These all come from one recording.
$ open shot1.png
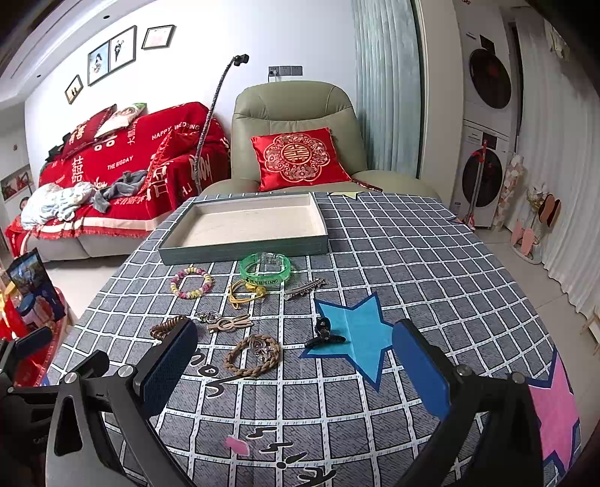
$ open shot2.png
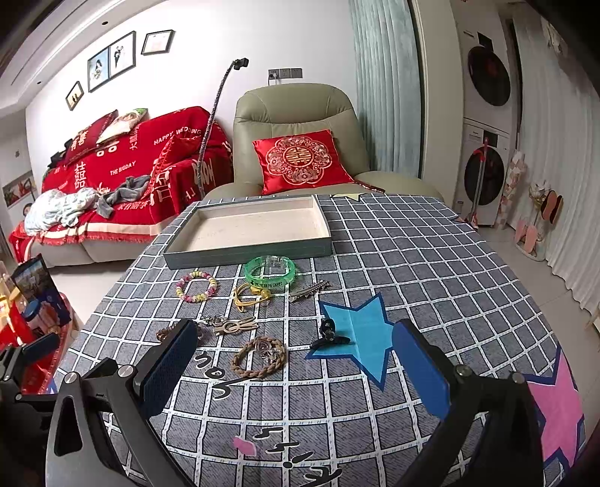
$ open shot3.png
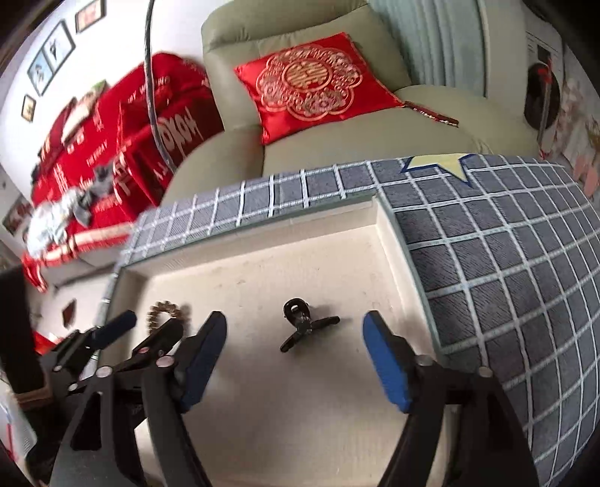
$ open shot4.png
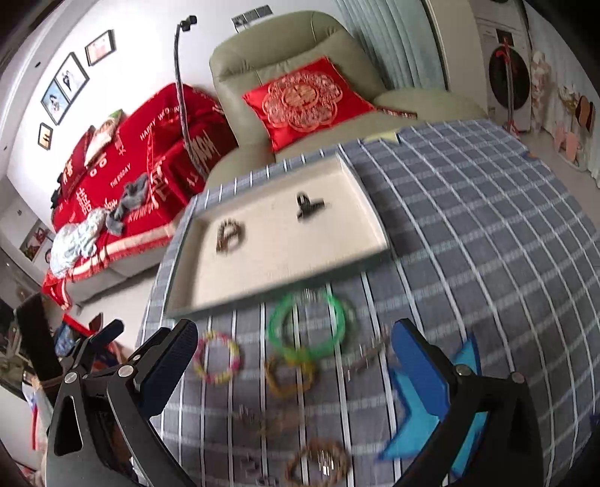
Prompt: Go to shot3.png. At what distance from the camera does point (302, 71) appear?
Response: around 513 mm

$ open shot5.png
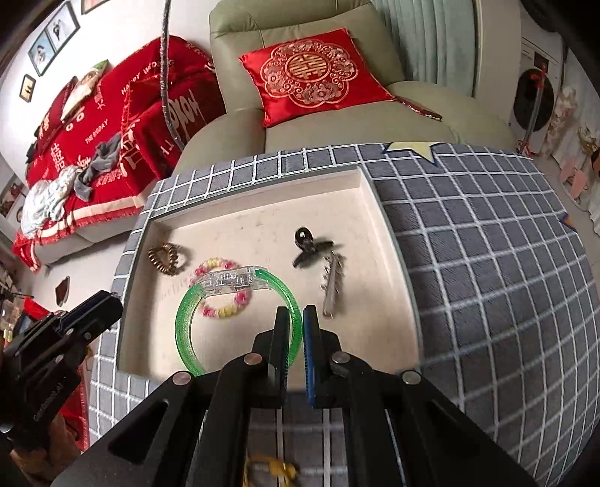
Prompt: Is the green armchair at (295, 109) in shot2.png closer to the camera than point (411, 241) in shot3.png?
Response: no

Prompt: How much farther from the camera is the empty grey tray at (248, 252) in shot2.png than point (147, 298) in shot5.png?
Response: 119 mm

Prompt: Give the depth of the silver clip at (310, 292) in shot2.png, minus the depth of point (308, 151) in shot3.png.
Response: -174 mm

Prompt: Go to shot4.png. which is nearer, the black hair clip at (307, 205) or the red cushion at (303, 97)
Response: the black hair clip

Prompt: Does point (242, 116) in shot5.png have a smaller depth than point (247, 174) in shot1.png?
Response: yes

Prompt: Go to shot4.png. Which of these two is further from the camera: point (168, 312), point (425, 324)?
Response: point (168, 312)

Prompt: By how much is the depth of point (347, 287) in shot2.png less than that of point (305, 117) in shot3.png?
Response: 215 mm

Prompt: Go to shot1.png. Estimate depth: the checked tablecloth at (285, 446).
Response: around 147 mm

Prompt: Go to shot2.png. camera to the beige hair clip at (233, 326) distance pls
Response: around 266 mm

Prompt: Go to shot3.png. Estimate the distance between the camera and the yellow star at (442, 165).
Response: around 215 mm

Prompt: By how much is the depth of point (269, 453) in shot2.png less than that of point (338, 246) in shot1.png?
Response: 253 mm

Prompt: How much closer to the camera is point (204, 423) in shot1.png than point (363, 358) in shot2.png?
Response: 60 mm

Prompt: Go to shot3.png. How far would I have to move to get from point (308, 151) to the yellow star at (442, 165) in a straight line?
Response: around 327 mm

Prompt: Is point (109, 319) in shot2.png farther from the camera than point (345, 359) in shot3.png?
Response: yes

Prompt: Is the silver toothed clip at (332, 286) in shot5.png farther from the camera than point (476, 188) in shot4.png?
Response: no

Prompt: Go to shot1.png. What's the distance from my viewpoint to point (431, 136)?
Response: around 924 mm

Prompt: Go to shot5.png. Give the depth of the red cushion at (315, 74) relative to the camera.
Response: around 548 mm

